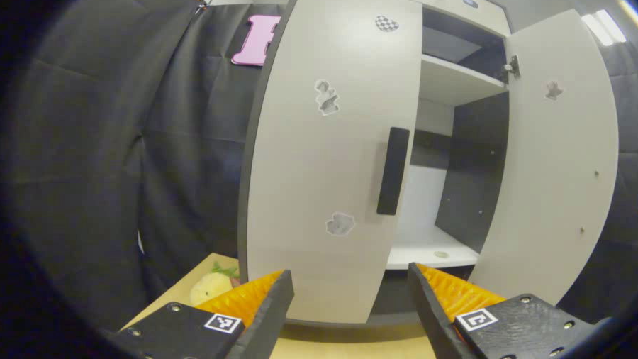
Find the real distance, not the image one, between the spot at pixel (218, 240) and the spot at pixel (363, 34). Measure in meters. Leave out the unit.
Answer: 1.016
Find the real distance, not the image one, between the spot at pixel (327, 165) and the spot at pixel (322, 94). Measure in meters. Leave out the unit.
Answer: 0.136
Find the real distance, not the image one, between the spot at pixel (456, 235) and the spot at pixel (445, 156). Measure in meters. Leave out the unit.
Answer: 0.295
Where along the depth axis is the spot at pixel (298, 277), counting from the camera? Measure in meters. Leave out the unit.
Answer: 0.409
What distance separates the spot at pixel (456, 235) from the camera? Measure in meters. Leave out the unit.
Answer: 0.553
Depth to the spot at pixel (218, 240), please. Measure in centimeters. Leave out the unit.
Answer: 92.8
